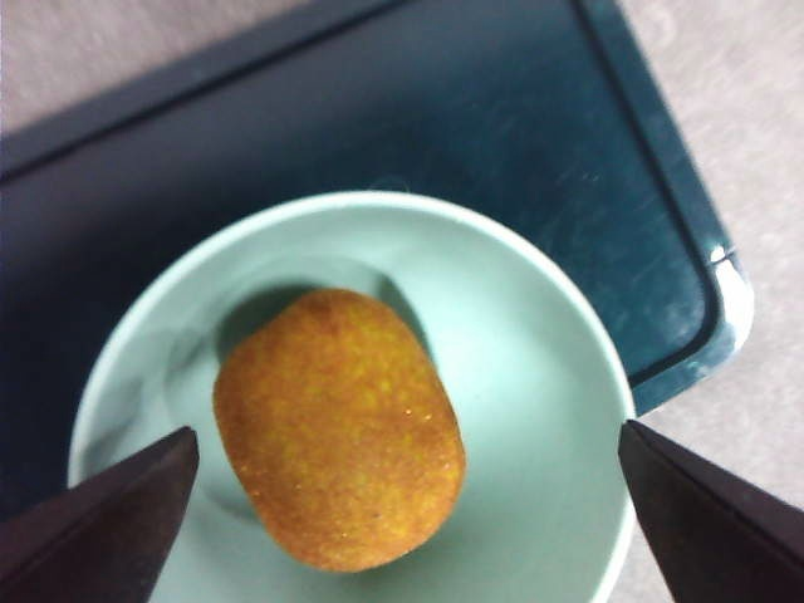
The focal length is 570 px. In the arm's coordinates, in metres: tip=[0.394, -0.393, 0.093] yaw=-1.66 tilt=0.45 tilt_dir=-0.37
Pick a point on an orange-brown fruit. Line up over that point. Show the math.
Orange-brown fruit: at (341, 429)
Going straight down, the gripper lands at: (406, 426)
Gap right in the image ~ -0.016 m
Gap up in the image ~ 0.001 m
Image right, in the arm's axes = (cos(yaw), sin(yaw)) = (cos(-1.66), sin(-1.66)) = (-0.089, -0.996)
Image up, in the arm's axes = (-sin(yaw), cos(yaw)) = (0.996, -0.089)
Move = gap right * image right + gap up * image up = -0.016 * (-0.089, -0.996) + 0.001 * (0.996, -0.089) = (0.002, 0.016) m
Target = tip + move = (0.394, -0.393) + (0.002, 0.016) = (0.396, -0.377) m
Length of the move = sqrt(0.002**2 + 0.016**2) = 0.016 m
Lined up before the move (within 0.02 m)? 0.016 < 0.02, so yes
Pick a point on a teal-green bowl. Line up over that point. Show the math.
Teal-green bowl: at (528, 341)
Going straight down, the gripper lands at: (406, 426)
Gap right in the image ~ 0.036 m
Gap up in the image ~ 0.020 m
Image right, in the arm's axes = (cos(yaw), sin(yaw)) = (cos(-1.66), sin(-1.66)) = (-0.089, -0.996)
Image up, in the arm's axes = (-sin(yaw), cos(yaw)) = (0.996, -0.089)
Move = gap right * image right + gap up * image up = 0.036 * (-0.089, -0.996) + 0.020 * (0.996, -0.089) = (0.017, -0.038) m
Target = tip + move = (0.394, -0.393) + (0.017, -0.038) = (0.411, -0.431) m
Length of the move = sqrt(0.017**2 + (-0.038)**2) = 0.042 m
Lined up before the move (within 0.02 m)? 0.042 >= 0.02, so no
